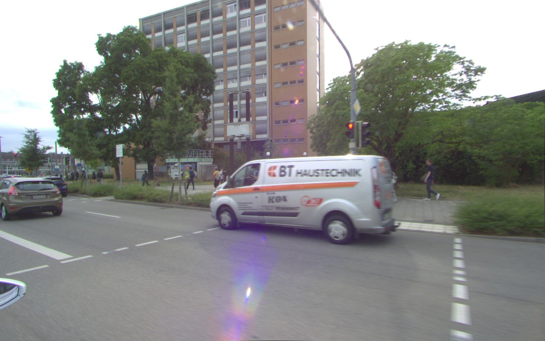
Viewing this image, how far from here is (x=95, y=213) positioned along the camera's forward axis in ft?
36.3

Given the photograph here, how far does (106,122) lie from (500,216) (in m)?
38.0

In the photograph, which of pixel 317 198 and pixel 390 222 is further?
pixel 317 198

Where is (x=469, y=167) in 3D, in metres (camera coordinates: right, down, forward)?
(14.13, -0.56, 19.97)

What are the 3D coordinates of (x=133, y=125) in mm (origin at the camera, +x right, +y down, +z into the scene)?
(-17855, -6221, 35773)

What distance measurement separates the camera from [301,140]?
54.1 meters

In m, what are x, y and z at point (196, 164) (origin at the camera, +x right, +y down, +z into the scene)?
(-8.23, -1.20, 29.89)

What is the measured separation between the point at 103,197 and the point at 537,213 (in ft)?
69.6

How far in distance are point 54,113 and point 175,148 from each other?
36.5m

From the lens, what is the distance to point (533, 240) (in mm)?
6398

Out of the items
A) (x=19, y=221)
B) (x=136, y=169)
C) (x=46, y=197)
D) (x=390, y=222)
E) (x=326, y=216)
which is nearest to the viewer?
(x=390, y=222)

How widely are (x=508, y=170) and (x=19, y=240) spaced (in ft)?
77.3

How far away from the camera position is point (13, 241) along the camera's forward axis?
6.40m

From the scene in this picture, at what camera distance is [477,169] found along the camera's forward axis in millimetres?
19949

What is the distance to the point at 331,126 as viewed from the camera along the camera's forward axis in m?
14.3

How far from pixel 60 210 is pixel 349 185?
11001mm

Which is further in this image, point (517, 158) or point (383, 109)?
point (517, 158)

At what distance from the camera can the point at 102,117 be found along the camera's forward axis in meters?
35.3

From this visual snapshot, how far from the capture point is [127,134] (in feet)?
115

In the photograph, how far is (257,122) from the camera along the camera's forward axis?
5783 cm

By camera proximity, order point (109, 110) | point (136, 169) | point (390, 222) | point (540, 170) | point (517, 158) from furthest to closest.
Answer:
point (136, 169) → point (109, 110) → point (540, 170) → point (517, 158) → point (390, 222)

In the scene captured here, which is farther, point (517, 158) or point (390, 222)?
point (517, 158)

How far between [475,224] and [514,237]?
80 centimetres
